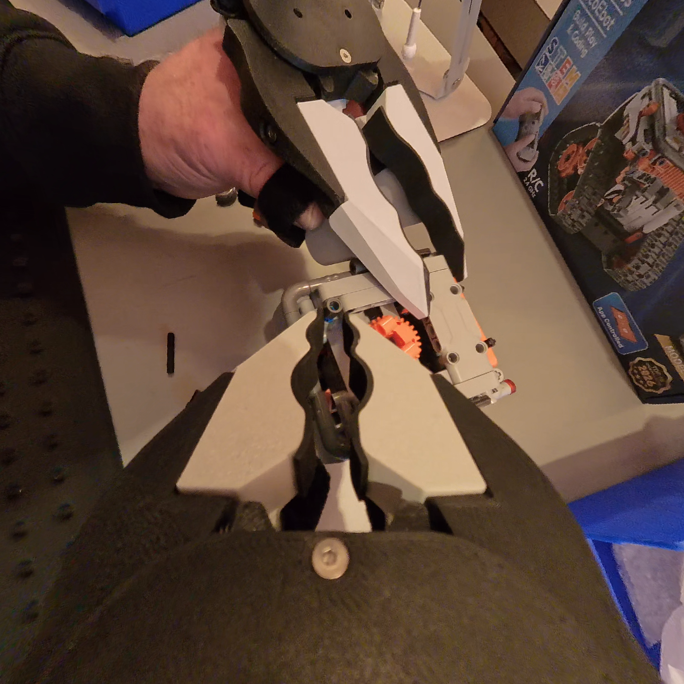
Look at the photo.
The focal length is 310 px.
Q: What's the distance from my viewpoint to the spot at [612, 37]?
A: I'd estimate 0.231 m.
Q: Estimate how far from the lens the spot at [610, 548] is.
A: I'd say 0.235 m.
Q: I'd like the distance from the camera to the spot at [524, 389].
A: Roughly 0.267 m.
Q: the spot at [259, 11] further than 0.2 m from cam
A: no
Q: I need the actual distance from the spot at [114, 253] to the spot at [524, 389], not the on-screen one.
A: Around 0.358 m.
